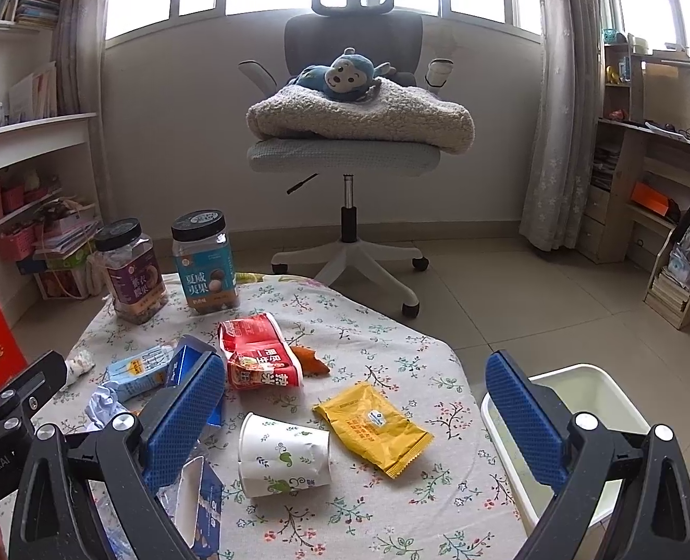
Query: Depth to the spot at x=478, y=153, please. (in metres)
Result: 1.330m
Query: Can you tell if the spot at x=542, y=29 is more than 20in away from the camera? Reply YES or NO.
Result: YES
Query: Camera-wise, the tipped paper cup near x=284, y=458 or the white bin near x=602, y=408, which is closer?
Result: the tipped paper cup
